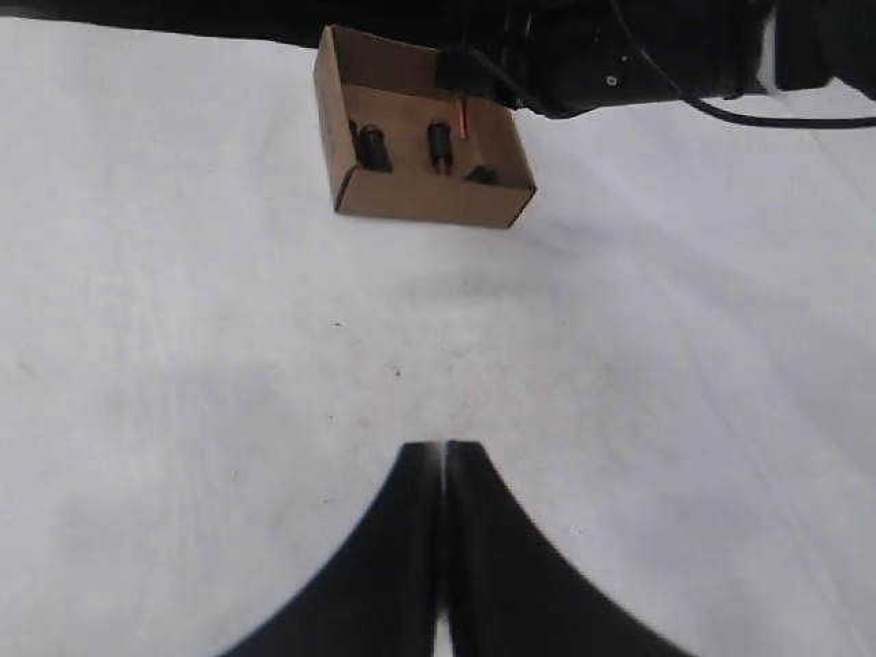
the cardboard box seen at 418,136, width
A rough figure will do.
16 centimeters
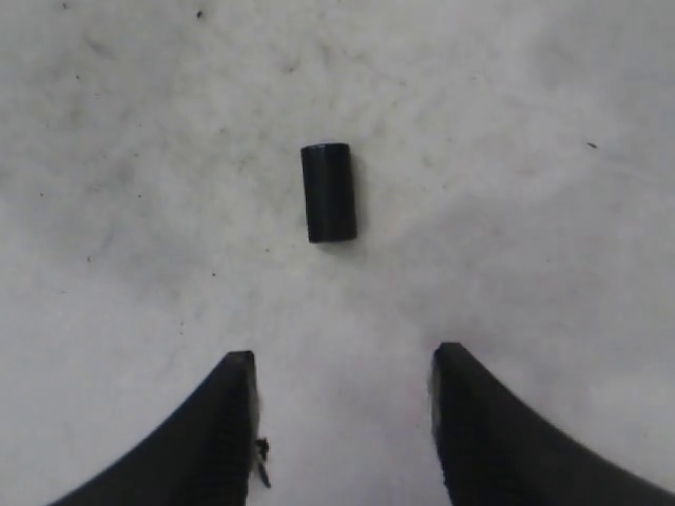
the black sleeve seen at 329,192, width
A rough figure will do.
2 centimeters
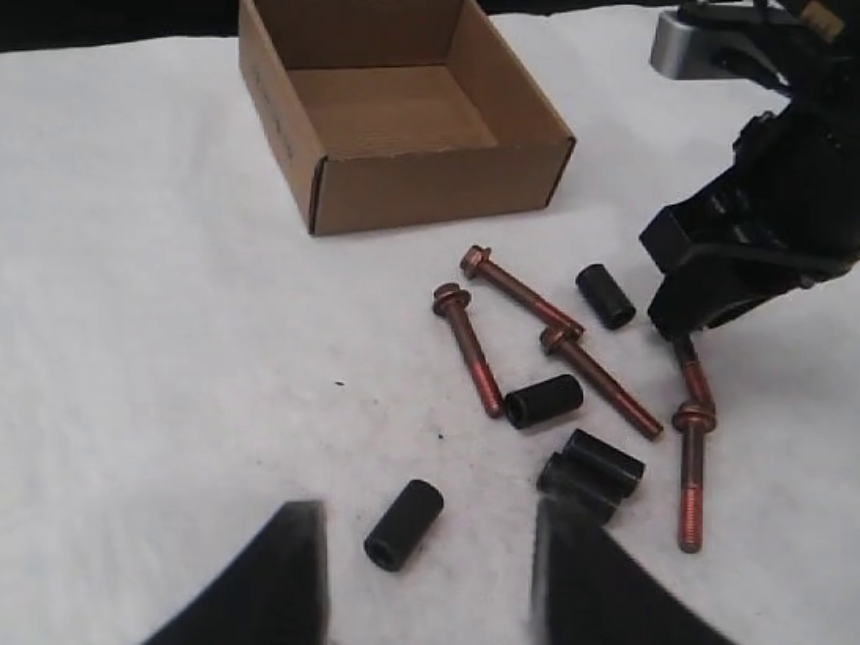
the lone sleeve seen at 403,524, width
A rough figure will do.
2 centimeters
